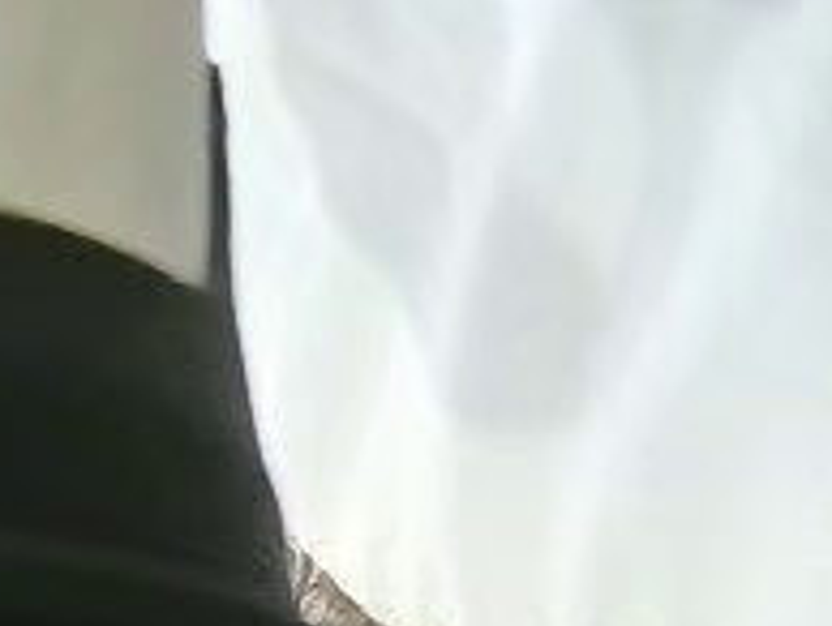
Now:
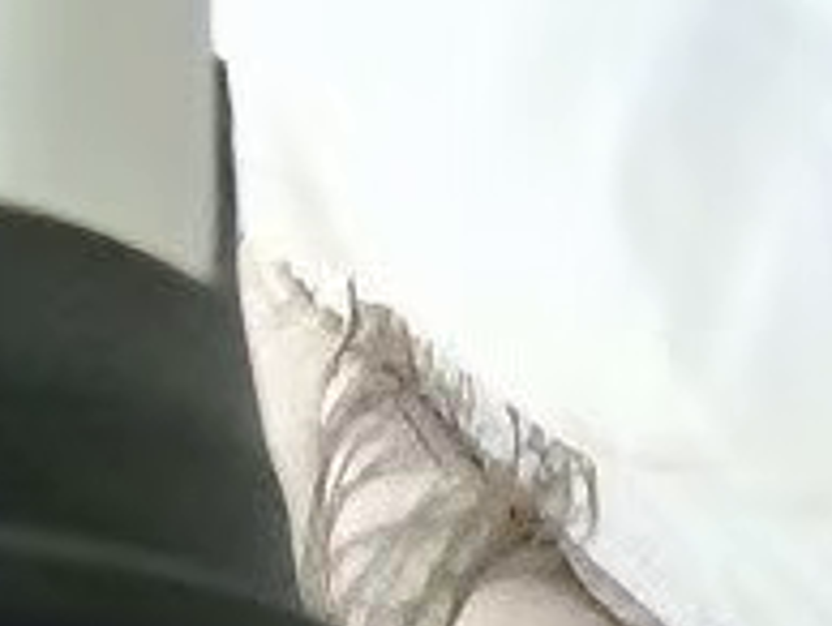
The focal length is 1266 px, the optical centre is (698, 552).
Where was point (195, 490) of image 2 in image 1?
on the gripper
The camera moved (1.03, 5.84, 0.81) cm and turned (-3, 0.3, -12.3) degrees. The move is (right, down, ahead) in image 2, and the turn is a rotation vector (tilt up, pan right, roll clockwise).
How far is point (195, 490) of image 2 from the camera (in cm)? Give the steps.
Same point in image 1: it moves with the camera, so can't triangulate
Estimated depth ≈ 5.8 cm
